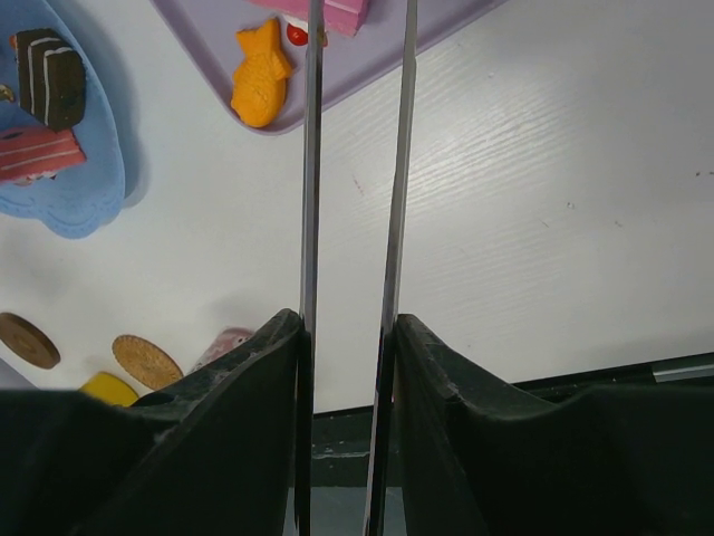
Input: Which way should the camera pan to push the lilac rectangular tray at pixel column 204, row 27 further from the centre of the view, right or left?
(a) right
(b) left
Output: (a)
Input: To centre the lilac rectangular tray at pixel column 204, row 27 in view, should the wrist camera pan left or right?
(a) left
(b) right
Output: (a)
